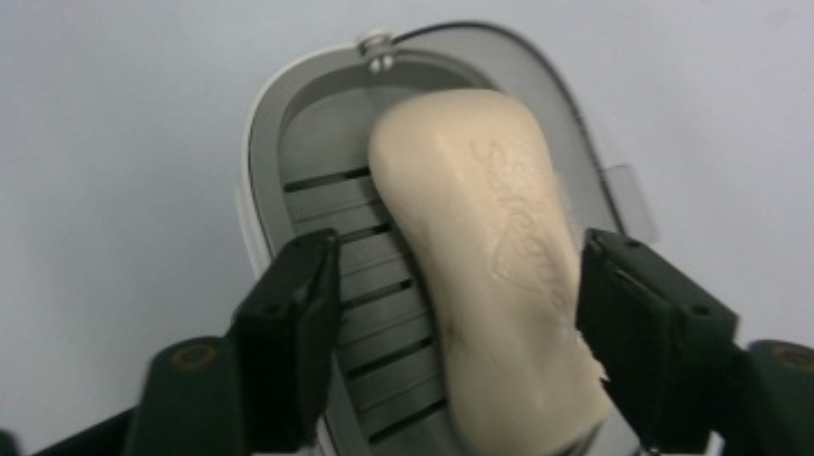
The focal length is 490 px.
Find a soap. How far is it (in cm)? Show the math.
Location: (457, 153)
Opposite edges: (437, 93), (554, 455)
Span in pixels = sqrt((554 - 437)**2 + (455 - 93)**2) = 380 px
True span ~ 9.1 cm
Distance from the camera = focal length * true span / span in pixels = 490 * 9.1 / 380 = 11.7 cm
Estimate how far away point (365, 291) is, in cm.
10.4
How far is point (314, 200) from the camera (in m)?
0.11
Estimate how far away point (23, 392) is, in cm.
15.4
